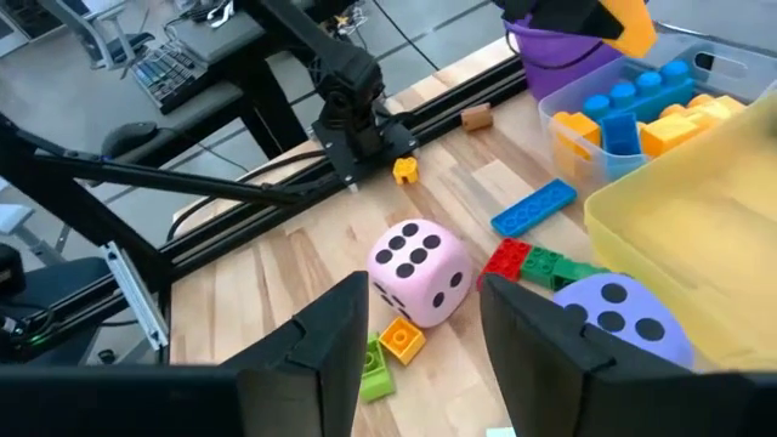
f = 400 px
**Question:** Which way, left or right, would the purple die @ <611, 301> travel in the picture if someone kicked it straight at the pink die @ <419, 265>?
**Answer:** left

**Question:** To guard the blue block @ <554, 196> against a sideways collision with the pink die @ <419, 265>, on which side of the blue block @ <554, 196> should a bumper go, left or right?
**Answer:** left

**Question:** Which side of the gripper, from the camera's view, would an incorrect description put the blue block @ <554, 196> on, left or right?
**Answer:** left

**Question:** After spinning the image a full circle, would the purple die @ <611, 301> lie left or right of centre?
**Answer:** right

